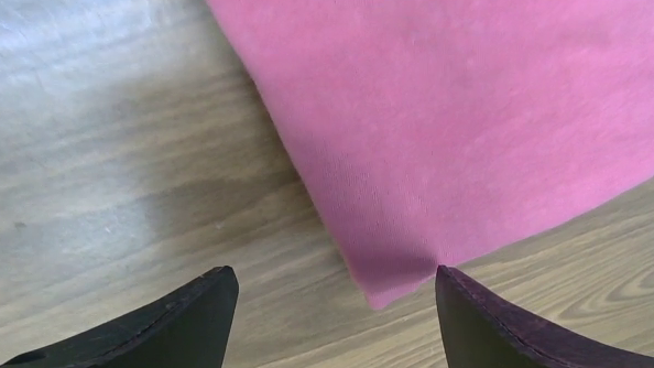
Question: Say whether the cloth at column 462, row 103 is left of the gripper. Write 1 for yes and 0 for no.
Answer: 0

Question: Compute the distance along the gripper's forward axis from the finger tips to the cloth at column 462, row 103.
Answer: About 5.3 cm along the axis.

